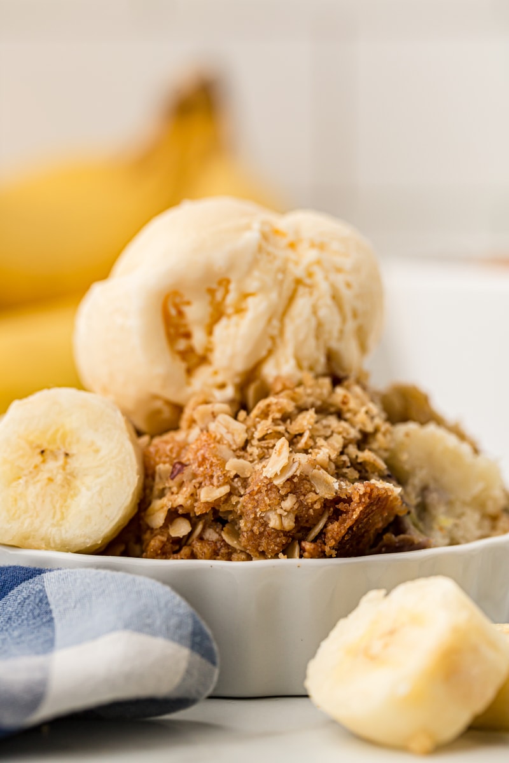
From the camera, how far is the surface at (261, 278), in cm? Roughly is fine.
28 centimetres.

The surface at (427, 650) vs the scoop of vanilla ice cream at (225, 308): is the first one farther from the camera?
No.

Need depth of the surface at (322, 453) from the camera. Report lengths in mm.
258 millimetres.

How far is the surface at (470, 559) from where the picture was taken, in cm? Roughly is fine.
26 centimetres.

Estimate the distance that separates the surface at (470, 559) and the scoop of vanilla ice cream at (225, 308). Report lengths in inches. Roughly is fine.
3 inches.

